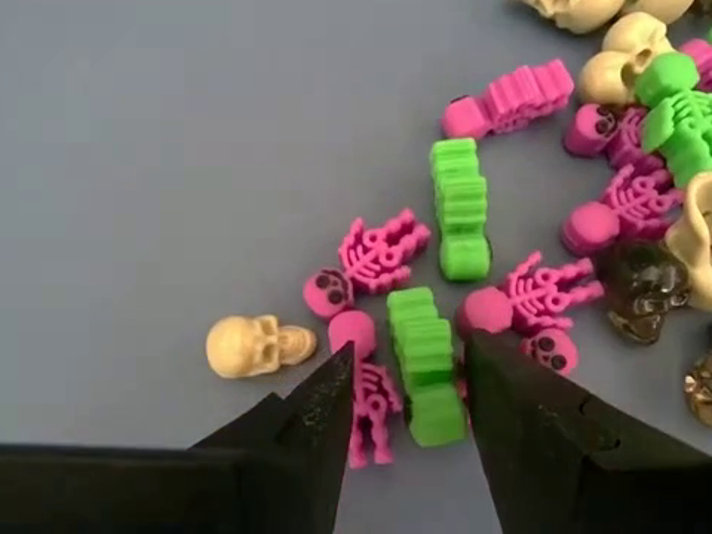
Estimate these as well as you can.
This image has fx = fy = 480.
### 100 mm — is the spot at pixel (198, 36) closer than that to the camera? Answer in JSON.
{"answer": false}

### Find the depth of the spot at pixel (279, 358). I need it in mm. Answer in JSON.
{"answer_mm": 111}

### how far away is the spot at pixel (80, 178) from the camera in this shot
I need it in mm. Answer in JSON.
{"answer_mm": 133}

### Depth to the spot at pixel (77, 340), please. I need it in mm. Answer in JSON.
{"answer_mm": 119}

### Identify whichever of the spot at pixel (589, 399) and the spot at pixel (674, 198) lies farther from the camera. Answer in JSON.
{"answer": "spot at pixel (674, 198)"}

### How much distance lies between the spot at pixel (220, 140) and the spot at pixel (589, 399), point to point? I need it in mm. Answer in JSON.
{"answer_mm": 112}

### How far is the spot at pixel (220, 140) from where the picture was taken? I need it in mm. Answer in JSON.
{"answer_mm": 136}

